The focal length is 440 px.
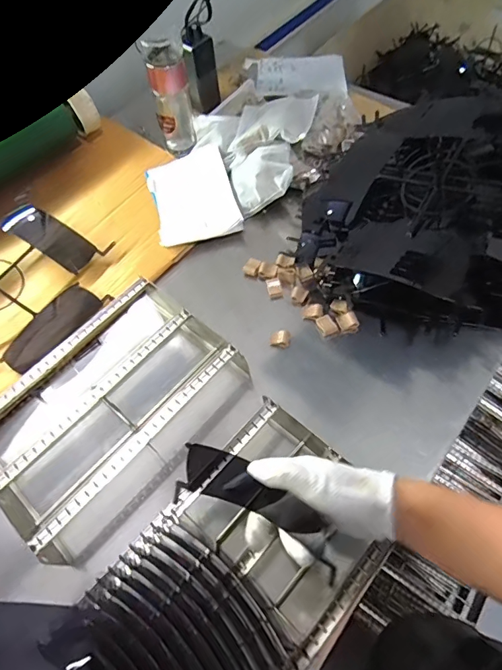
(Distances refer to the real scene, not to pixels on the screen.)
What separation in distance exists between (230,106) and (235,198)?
0.773 feet

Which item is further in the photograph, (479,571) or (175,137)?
(175,137)

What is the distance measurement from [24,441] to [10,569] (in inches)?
6.28

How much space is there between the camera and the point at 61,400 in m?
0.622

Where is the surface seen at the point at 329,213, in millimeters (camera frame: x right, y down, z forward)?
(132, -203, 737)

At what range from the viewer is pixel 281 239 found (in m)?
0.764

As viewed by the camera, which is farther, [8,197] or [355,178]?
[8,197]

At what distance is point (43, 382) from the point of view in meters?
0.622

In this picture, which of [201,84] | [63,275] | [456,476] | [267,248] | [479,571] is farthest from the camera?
[456,476]

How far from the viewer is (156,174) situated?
77.2cm

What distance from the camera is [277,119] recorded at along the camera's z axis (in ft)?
2.360

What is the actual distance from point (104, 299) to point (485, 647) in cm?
64.0

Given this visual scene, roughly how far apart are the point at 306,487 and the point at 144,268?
0.458m

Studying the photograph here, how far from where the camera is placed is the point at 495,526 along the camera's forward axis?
1.130 ft

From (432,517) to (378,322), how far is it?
31.4 centimetres

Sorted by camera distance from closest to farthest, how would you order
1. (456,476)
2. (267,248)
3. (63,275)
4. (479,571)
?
(479,571)
(63,275)
(267,248)
(456,476)

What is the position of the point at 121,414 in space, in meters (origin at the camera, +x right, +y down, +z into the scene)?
(-0.170, 0.105, 0.580)

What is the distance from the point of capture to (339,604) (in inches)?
15.85

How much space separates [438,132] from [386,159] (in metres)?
0.095

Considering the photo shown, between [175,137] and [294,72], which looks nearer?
[175,137]

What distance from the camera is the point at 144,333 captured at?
0.680m

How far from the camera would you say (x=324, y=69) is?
895 millimetres

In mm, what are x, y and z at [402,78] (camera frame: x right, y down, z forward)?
(533, -901, 1551)
